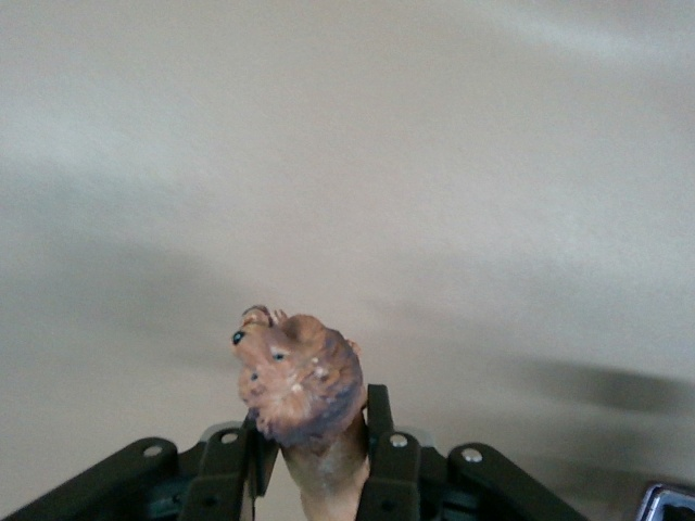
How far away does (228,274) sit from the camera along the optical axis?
1.019 ft

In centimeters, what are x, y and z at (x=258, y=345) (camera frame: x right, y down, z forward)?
(-2.5, 2.2, 11.3)

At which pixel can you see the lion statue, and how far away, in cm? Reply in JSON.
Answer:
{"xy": [301, 381], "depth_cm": 11.0}

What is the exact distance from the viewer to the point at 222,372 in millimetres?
318

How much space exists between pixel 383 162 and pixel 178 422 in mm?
251

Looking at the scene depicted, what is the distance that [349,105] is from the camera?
0.991ft

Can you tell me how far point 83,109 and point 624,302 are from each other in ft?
1.408

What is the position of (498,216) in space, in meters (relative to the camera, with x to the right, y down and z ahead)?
(0.111, -0.037, 0.316)

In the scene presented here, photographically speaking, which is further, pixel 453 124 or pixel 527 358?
pixel 527 358

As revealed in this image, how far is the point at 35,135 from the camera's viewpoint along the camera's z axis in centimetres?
29.3

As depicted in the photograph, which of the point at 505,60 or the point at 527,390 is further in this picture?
the point at 527,390

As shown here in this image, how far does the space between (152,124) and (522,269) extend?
29.2 centimetres

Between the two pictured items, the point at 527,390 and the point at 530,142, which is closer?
the point at 530,142

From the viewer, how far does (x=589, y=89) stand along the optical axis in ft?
1.012

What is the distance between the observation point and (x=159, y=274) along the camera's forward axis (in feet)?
1.009

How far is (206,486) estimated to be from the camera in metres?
0.090

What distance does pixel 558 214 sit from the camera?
318 millimetres

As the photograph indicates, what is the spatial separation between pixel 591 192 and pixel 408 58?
0.170m
